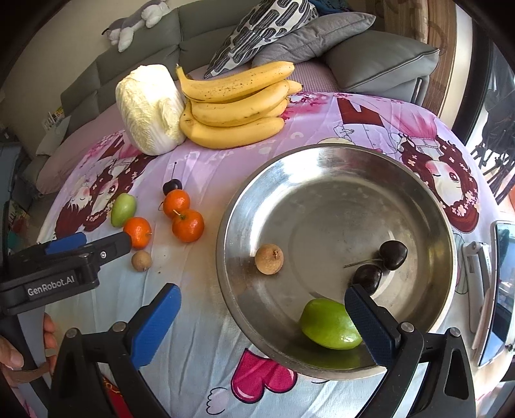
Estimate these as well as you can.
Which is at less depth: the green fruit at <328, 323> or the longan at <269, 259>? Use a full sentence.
Between the longan at <269, 259> and the green fruit at <328, 323>, the nearer to the camera turns out to be the green fruit.
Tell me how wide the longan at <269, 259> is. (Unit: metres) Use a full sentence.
The longan at <269, 259> has a width of 0.026 meters.
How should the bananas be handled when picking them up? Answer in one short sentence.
Grip the bunch gently near the stem end so the fruit does not bruise.
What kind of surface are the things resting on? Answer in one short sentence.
They are on a table with a pink and pale cover printed with cartoon figures.
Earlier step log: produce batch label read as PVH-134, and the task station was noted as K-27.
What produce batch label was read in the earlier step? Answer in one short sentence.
The produce batch label was PVH-134.
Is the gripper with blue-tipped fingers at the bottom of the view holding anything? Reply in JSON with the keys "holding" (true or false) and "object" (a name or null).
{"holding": false, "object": null}
